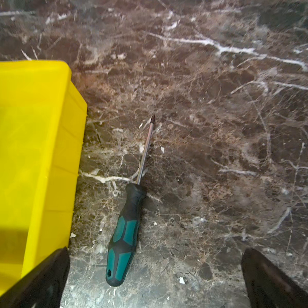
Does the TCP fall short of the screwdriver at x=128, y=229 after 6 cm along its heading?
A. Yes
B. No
A
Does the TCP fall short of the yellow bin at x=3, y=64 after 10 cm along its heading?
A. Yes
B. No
A
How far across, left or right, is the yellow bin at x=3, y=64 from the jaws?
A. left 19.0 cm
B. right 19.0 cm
A
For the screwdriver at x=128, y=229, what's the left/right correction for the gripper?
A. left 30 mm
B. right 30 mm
A
